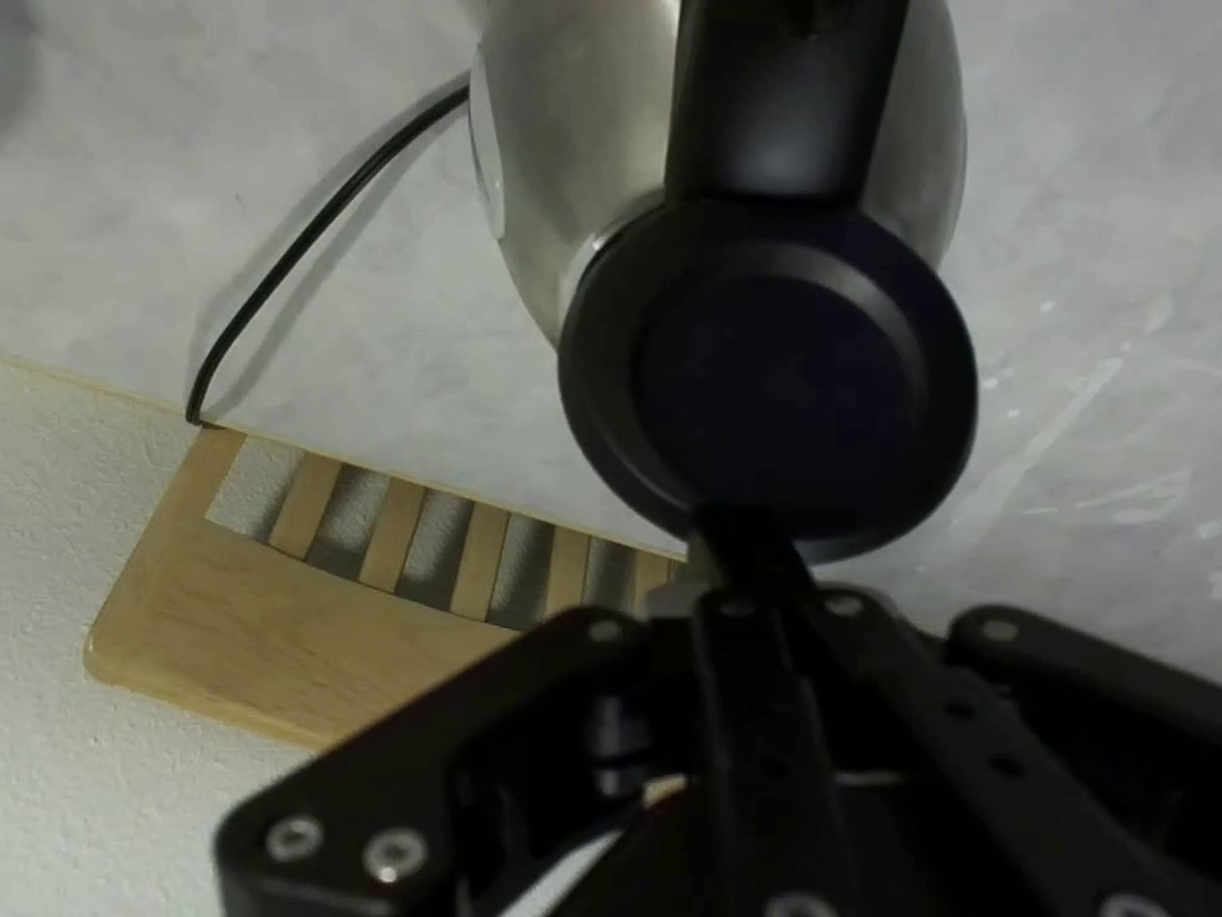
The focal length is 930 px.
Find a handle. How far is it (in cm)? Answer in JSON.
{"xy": [783, 65], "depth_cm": 18.1}
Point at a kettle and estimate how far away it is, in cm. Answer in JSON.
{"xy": [721, 138], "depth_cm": 19.0}
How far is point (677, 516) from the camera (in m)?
0.177
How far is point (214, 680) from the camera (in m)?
0.533
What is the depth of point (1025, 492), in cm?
57.1
